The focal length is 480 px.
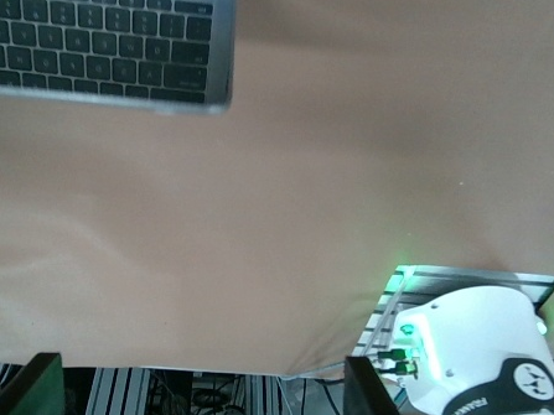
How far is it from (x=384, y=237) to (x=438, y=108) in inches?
6.20

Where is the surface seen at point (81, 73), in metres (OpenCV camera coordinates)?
(-0.143, -0.098, 0.337)

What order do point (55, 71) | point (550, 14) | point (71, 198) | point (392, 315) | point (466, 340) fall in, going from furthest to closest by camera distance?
point (392, 315) → point (466, 340) → point (71, 198) → point (550, 14) → point (55, 71)

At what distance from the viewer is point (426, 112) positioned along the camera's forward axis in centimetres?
40.9

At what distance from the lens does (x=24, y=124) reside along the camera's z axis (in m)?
0.40

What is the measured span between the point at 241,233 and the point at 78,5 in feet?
0.88

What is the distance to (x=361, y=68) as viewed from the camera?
37.8 centimetres

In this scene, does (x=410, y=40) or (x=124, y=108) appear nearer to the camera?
(x=410, y=40)

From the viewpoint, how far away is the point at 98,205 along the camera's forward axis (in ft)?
1.52

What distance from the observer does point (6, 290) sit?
554 mm

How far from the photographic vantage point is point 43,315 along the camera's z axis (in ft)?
1.94

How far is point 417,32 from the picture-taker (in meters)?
0.36

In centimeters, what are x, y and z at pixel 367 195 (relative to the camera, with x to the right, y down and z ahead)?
(8.6, -1.2, 47.1)

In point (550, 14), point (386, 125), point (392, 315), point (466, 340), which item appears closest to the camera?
point (550, 14)

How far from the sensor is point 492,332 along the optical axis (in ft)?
1.76

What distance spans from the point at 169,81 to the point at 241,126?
0.08 m

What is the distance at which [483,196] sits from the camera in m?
0.48

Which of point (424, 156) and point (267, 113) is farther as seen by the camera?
point (424, 156)

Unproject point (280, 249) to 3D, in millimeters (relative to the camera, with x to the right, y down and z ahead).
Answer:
(3, 45, 522)

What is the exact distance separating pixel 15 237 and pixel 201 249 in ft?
0.65

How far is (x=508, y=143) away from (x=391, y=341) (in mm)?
306

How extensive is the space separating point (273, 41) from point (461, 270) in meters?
0.35

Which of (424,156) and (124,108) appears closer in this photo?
(124,108)
